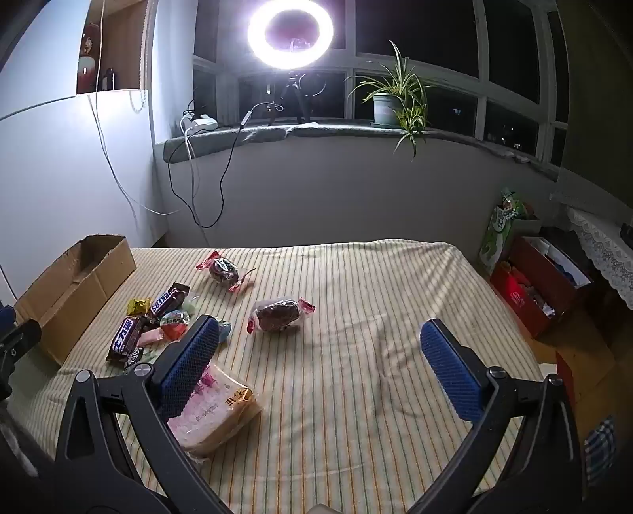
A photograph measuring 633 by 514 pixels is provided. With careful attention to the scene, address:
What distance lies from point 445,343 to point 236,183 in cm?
72.0

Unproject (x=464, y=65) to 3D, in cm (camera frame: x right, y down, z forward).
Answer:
(92.9, -116.9, 98.9)

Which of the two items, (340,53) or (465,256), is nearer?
(465,256)

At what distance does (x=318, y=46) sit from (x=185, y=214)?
0.71 metres

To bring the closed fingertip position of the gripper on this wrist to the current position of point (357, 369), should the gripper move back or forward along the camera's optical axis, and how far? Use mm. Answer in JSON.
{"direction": "forward", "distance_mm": 92}

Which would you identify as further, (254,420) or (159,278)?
(159,278)

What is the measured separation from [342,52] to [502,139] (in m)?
1.20

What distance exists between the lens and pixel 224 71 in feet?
3.45

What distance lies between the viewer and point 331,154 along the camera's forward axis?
2.129 ft

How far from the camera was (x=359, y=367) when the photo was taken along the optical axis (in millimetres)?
224

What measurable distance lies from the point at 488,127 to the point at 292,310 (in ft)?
5.60

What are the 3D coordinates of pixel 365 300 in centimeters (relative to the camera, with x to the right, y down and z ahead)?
(6.3, 6.6, 31.2)

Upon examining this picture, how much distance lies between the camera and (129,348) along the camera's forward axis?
20.8cm

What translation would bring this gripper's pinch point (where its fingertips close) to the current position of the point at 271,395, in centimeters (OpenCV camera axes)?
(-4.4, 10.0, 6.7)

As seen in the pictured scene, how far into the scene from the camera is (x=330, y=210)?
73.5cm

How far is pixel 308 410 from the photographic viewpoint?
18.4 centimetres

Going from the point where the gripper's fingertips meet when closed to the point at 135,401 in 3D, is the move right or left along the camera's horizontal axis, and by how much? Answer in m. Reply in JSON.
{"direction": "left", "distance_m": 0.053}

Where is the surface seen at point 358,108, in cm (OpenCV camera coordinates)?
(23.0, -80.9, 120.8)

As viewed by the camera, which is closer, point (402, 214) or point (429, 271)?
point (429, 271)

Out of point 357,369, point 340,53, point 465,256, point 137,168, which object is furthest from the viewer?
point 340,53

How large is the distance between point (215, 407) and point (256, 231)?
658 mm

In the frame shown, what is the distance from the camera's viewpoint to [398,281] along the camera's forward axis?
1.123 feet

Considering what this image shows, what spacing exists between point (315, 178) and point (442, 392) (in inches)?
24.45

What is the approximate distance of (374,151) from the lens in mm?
639

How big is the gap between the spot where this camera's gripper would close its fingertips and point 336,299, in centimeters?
18.9

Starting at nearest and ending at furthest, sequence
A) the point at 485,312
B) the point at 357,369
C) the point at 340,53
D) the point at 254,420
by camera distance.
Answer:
1. the point at 254,420
2. the point at 357,369
3. the point at 485,312
4. the point at 340,53

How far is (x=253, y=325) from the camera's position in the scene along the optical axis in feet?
0.82
